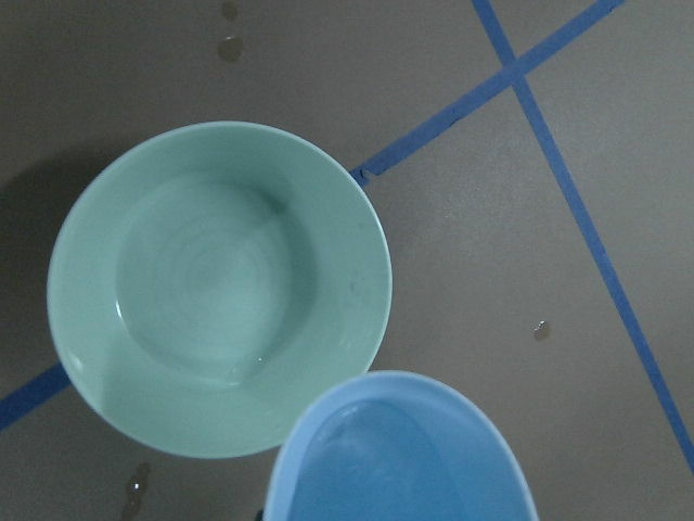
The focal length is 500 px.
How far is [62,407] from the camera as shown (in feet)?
0.659

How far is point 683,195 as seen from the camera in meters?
0.322

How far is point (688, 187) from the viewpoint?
323 millimetres

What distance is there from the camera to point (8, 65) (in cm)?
18.8

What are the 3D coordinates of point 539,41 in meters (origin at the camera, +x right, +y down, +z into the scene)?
(0.106, -0.119, 0.275)

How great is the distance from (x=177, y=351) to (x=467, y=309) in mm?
148

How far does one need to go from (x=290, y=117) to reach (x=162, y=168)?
0.068 m

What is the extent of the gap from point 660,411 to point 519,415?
0.116 m

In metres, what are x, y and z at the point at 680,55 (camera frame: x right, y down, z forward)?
(0.210, -0.128, 0.314)

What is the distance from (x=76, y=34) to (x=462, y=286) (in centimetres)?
20.9

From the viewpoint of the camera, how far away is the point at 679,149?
31.8 centimetres

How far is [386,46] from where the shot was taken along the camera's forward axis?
243 mm

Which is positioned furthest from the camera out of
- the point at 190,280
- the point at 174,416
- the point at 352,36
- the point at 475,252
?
the point at 475,252

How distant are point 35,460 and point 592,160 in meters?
0.316

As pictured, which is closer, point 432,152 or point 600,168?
point 432,152

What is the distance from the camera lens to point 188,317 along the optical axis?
0.702 feet

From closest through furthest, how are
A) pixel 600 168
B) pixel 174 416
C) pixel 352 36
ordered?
1. pixel 174 416
2. pixel 352 36
3. pixel 600 168

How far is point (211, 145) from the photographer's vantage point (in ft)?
0.604

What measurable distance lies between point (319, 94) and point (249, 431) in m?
0.150

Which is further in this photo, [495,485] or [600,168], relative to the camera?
[600,168]

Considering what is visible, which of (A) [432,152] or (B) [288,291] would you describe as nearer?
(B) [288,291]

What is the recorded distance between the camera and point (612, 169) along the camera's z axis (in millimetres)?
299

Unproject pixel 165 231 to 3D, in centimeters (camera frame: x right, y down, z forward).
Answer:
(-7.5, -1.1, 20.8)
